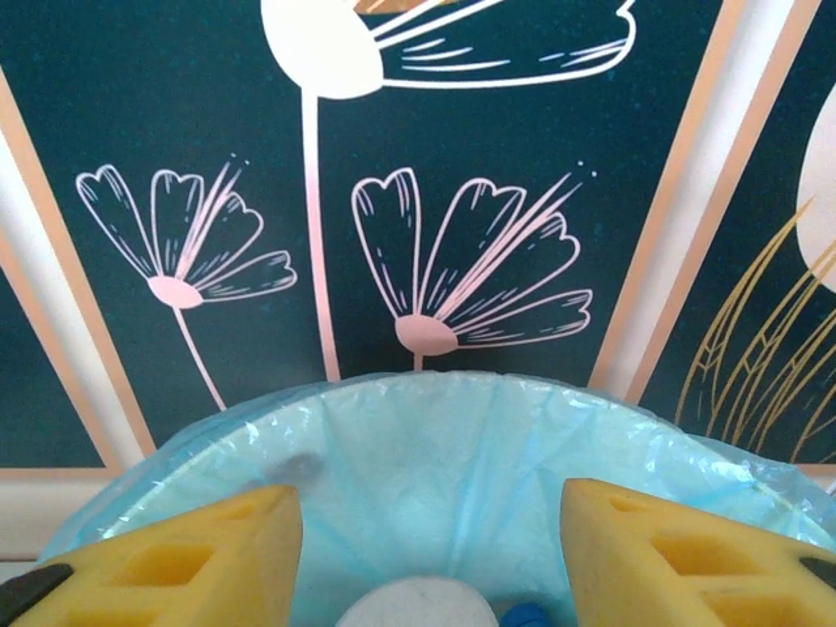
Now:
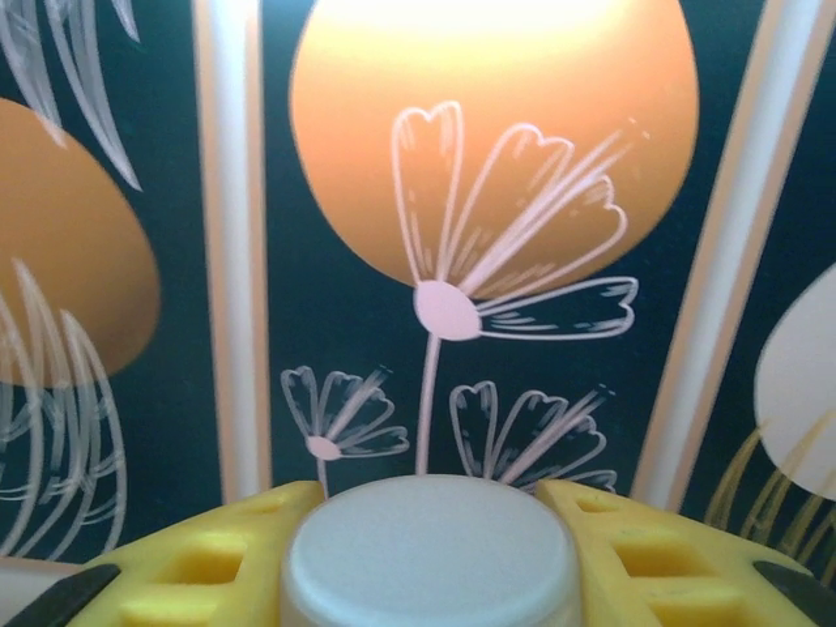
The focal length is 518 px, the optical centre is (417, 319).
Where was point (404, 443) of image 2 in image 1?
[290, 274]
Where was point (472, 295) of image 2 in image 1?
[362, 8]
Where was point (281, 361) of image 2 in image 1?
[61, 154]
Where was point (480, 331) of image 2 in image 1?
[382, 79]
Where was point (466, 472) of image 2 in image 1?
[388, 309]
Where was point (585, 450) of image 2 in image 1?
[553, 263]
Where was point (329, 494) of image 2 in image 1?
[202, 353]
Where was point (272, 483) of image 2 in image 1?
[117, 347]
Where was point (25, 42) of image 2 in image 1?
out of view
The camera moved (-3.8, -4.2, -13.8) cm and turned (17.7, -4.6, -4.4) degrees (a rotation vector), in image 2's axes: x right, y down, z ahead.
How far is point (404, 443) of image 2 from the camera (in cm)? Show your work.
Match in image 1: (290, 274)
Lens distortion: small
With the camera's turn undone = (290, 274) rotated by (-17.7, 4.6, 4.4) degrees = (329, 427)
Parallax in x = 329 − 404 = -75 px
Pixels from centre = 329 − 417 = -88 px
Depth = (focal length × move right − pixels from centre × move ahead) ÷ parallax = (518 × (-3.8) − (-88) × (-13.8)) ÷ (-75) = (-1968.4 − 1214.4) ÷ (-75) = -3182.8 ÷ (-75) = 42.4 cm
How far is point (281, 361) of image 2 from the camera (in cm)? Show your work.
Match in image 1: (61, 154)
Lens distortion: small
With the camera's turn undone = (61, 154) rotated by (-17.7, 4.6, 4.4) degrees = (142, 301)
Parallax in x = 142 − 281 = -139 px
Pixels from centre = 142 − 417 = -275 px
Depth = (focal length × move right − pixels from centre × move ahead) ÷ parallax = (518 × (-3.8) − (-275) × (-13.8)) ÷ (-139) = (-1968.4 − 3795) ÷ (-139) = -5763.4 ÷ (-139) = 41.5 cm
